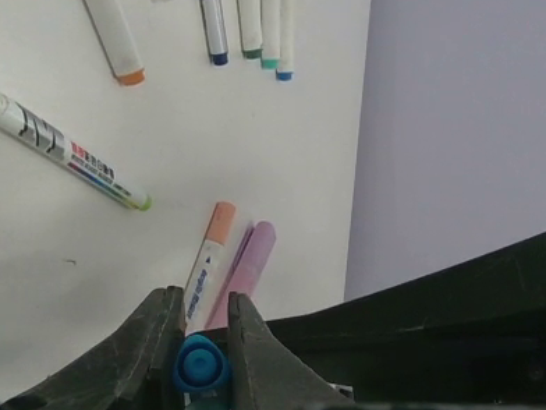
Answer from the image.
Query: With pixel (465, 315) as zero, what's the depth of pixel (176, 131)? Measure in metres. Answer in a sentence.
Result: Seen from the camera, pixel (176, 131) lies further off than pixel (465, 315) by about 0.139 meters.
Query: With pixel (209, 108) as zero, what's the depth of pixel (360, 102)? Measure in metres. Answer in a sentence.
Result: Seen from the camera, pixel (360, 102) lies further off than pixel (209, 108) by about 0.432 meters.
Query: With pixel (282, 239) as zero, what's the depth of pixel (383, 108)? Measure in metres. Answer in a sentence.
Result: Seen from the camera, pixel (383, 108) lies further off than pixel (282, 239) by about 0.318 meters.
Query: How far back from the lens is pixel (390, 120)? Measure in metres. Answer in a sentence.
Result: From where the picture was taken, pixel (390, 120) is about 0.805 meters away.
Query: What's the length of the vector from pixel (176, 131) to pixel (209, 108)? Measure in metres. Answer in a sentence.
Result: The segment joining pixel (176, 131) and pixel (209, 108) has a length of 0.042 meters.
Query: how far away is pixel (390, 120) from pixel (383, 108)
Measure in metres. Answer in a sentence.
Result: Measured in 3D, the distance from pixel (383, 108) to pixel (390, 120) is 0.021 meters.
